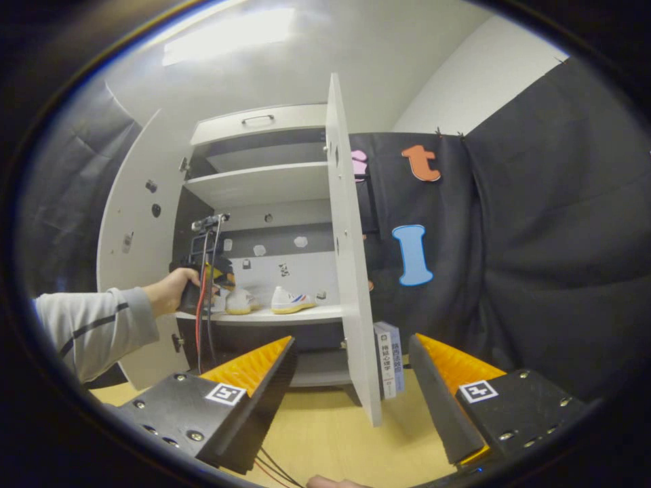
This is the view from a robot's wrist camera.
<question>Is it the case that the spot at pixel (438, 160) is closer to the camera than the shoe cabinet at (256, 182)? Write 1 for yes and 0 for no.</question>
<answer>0</answer>
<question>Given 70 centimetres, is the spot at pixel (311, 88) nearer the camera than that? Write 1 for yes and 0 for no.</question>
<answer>0</answer>
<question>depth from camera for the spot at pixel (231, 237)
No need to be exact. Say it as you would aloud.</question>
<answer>eighty-one centimetres</answer>
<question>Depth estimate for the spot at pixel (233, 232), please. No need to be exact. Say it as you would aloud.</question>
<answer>eighty-two centimetres</answer>
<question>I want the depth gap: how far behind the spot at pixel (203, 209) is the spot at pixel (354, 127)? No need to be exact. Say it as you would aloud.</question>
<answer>one hundred fifty-seven centimetres</answer>
